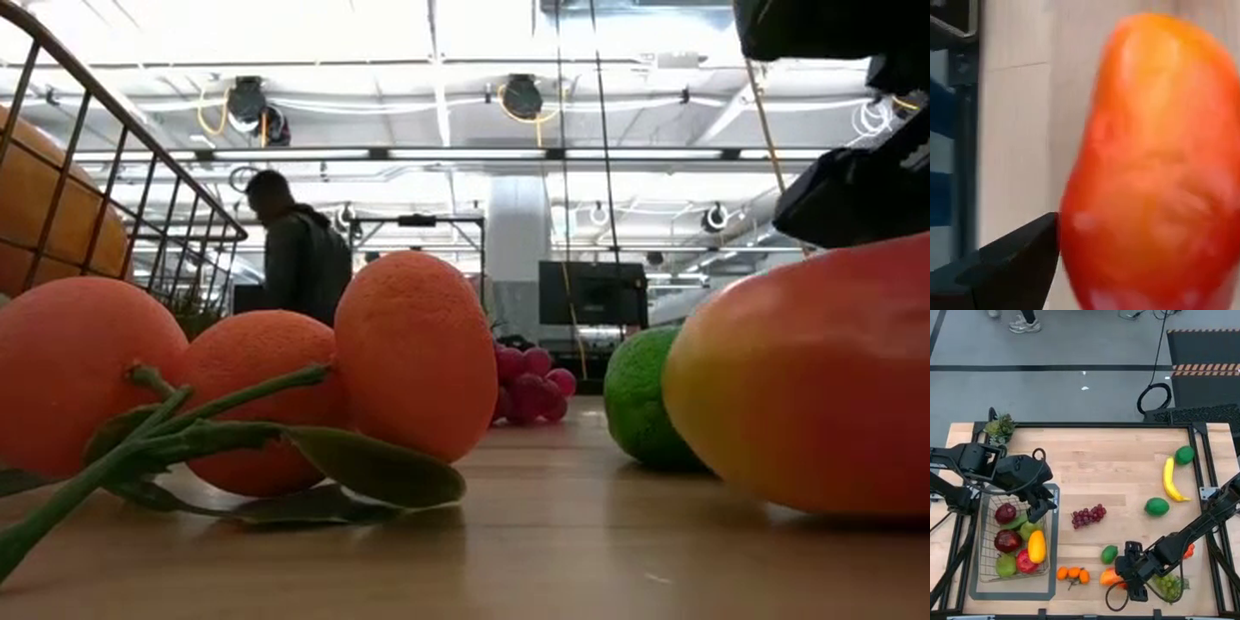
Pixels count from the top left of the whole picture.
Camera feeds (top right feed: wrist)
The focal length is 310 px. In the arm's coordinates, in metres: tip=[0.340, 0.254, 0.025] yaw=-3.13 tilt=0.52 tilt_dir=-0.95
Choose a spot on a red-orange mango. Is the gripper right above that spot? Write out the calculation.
Red-orange mango: at (1158, 170)
Spot straight below the gripper: (1160, 223)
Offset right in the image ≈ 0.005 m
Offset up in the image ≈ 0.017 m
Image right, in the arm's axes = (cos(yaw), sin(yaw)) = (cos(-3.13), sin(-3.13)) = (-1.000, -0.012)
Image up, in the arm's axes = (-sin(yaw), cos(yaw)) = (0.012, -1.000)
Move = offset right × image right + offset up × image up = 0.005 × (-1.000, -0.012) + 0.017 × (0.012, -1.000) = (-0.005, -0.017) m
Goal = tip + move = (0.340, 0.254) + (-0.005, -0.017) = (0.335, 0.237) m
Length of the move = √((-0.005)² + (-0.017)²) = 0.018 m
Lined up (within 0.02 m)? 0.018 < 0.02, so yes
